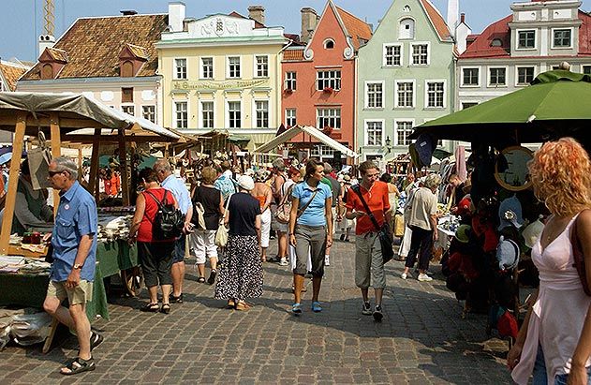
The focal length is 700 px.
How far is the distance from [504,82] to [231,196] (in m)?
38.6

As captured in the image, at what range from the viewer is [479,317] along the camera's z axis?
8.48 metres

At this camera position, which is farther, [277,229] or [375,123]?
[375,123]

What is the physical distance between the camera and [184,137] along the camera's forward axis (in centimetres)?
1638

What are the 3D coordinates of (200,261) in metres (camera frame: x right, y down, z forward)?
(-1.50, 1.10, 11.04)

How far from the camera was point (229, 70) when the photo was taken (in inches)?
1921

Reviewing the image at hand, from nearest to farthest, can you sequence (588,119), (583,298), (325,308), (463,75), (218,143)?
(583,298), (588,119), (325,308), (218,143), (463,75)

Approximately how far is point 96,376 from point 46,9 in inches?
2514

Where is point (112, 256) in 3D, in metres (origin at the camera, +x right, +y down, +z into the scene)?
(-2.20, 0.77, 8.37)

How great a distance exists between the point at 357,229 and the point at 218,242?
2255 millimetres

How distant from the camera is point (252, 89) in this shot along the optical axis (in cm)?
4828

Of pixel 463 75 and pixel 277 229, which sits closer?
pixel 277 229

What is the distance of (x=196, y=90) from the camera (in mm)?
49469

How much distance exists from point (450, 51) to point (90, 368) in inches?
1658

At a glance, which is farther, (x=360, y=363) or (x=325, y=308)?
(x=325, y=308)

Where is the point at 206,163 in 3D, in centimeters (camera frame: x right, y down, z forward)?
(-220, -72, 1719)

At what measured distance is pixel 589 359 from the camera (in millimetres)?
3021

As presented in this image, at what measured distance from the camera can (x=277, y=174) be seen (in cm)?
1591

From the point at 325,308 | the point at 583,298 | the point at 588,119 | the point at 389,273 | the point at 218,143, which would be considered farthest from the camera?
the point at 218,143

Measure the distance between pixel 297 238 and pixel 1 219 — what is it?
358cm

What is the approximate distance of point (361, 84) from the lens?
46656mm

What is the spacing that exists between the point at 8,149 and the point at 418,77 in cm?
2843

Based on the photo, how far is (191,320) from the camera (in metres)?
8.22
